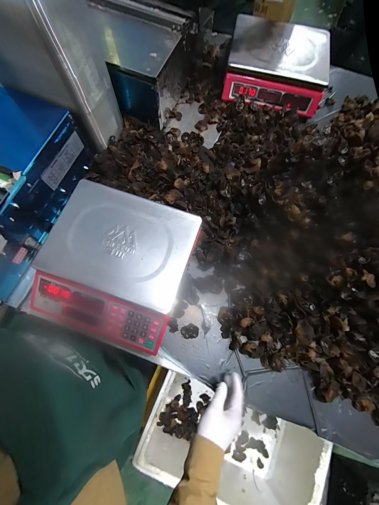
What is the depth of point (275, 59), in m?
0.618
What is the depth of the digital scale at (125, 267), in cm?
47.2
